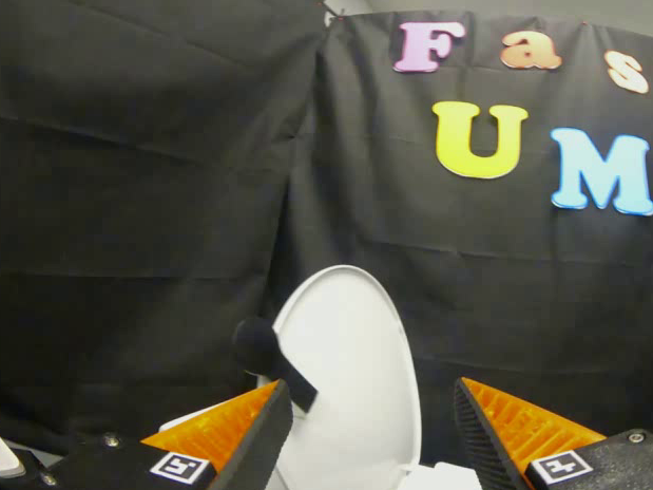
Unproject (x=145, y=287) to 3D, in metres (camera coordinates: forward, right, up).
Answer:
(0.779, -0.458, -0.121)

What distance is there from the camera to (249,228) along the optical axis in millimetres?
1043

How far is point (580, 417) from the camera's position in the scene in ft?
2.395

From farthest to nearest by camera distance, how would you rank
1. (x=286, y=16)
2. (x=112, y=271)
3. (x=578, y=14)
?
(x=578, y=14) > (x=286, y=16) > (x=112, y=271)

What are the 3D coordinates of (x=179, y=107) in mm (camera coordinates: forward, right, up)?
(835, -424, 428)

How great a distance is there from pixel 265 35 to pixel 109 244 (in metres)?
0.971

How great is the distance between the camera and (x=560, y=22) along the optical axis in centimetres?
93.7

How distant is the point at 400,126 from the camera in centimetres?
109.7

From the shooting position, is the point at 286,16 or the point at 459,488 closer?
the point at 459,488

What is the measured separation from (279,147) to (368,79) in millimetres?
456

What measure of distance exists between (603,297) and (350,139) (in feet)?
3.300

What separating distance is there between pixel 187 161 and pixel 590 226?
1.186 m

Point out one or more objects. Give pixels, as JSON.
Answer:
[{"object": "dark handle knob", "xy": [262, 347]}]

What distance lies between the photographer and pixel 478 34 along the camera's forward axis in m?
1.075

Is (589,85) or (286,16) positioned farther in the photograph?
(286,16)

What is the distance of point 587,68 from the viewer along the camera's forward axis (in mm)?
873

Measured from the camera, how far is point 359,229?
1.071 metres

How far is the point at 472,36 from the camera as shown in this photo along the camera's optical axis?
1.084m
